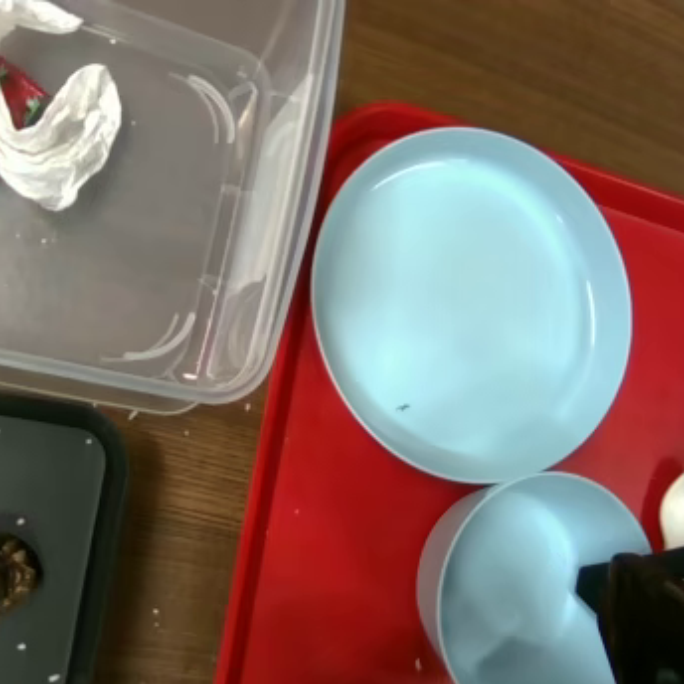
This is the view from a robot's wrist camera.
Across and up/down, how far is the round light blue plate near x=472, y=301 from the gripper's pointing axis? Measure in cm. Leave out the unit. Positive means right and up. 10, -5
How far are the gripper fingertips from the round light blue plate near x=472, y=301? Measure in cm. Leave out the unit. 28
